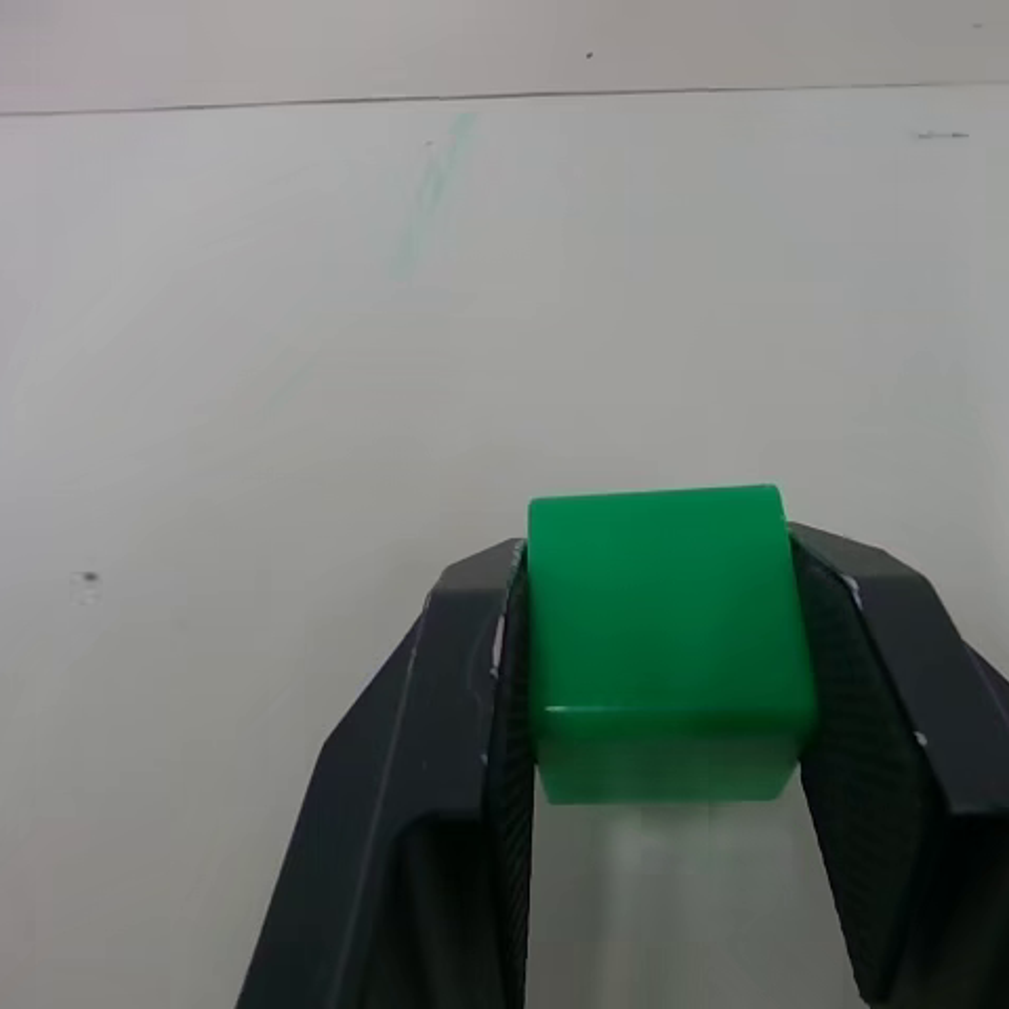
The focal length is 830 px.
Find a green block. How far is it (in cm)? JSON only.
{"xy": [673, 694], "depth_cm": 7.6}
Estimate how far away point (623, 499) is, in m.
0.089
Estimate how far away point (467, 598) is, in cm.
7.6
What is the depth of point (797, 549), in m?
0.084
